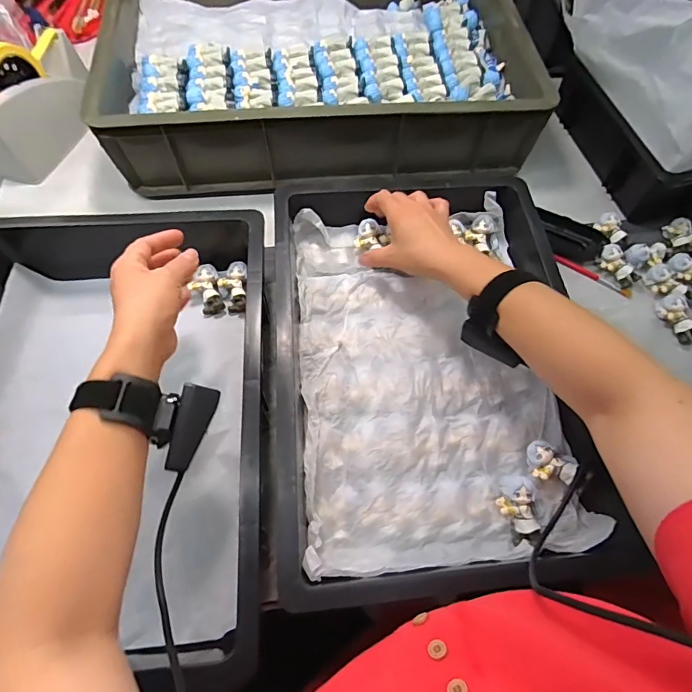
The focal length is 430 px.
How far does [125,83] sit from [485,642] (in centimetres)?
75.5

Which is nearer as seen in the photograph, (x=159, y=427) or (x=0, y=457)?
(x=159, y=427)

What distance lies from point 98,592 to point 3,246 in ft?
1.314

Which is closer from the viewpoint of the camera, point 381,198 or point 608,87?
point 381,198

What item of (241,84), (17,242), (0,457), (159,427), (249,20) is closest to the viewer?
(159,427)

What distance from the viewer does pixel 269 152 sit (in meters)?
0.572

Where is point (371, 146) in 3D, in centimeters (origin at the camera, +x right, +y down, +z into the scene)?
(3.5, -26.3, 58.2)

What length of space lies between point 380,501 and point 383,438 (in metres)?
0.060

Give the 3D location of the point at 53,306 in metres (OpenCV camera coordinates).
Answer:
(-0.338, -0.044, 0.518)

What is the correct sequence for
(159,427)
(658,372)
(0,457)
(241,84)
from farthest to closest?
(241,84) > (0,457) > (159,427) > (658,372)

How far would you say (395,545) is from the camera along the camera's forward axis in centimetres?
38.2

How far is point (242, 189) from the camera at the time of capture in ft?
2.011

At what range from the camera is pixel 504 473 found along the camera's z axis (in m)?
0.409

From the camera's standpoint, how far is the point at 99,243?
552 mm

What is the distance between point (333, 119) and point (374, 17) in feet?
0.917

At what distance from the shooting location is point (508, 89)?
598 millimetres

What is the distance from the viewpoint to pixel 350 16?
27.62 inches

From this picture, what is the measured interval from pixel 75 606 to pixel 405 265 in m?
0.371

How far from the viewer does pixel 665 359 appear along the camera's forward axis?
48.5cm

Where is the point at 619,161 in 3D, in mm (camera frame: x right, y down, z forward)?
(354, -237, 548)

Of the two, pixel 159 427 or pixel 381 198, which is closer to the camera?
pixel 159 427

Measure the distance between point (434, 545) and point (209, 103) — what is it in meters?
0.599

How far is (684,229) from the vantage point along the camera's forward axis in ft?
1.714
